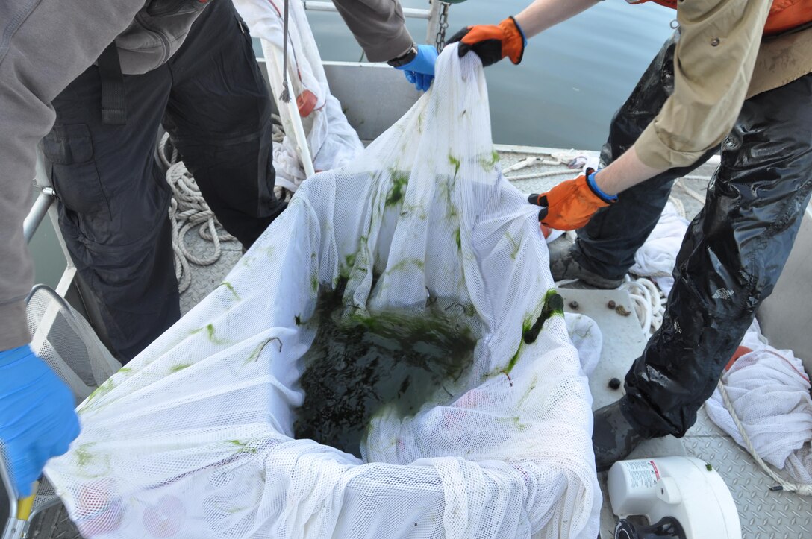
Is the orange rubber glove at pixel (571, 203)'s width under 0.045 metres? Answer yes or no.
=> no
